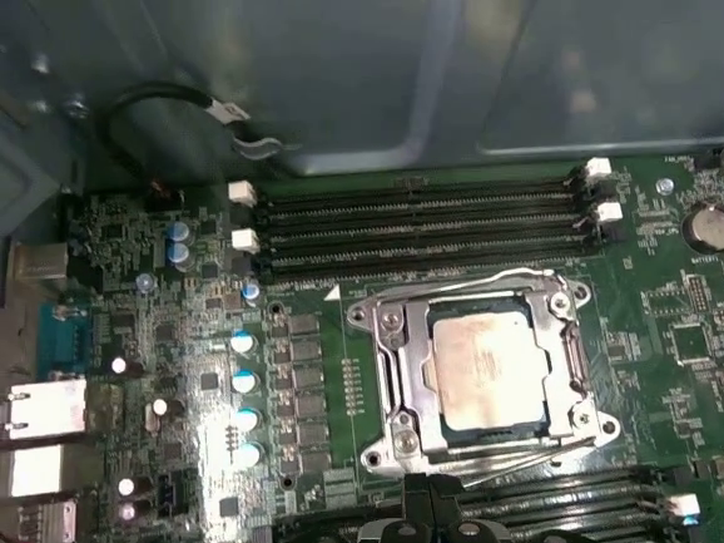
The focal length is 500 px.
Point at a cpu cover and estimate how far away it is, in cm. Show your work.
Position in the image: (397, 363)
Edge pixels: (465, 281), (495, 476)
Span in the image = √((495 − 465)² + (476 − 281)²) = 197 px
True span ≈ 7.7 cm
Depth = focal length × true span / span in the image = 500 × 7.7 / 197 = 19.5 cm
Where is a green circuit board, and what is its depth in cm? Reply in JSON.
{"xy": [702, 339], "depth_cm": 21.1}
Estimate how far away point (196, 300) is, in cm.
19.6
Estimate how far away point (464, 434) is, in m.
0.188
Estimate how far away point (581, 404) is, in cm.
19.3
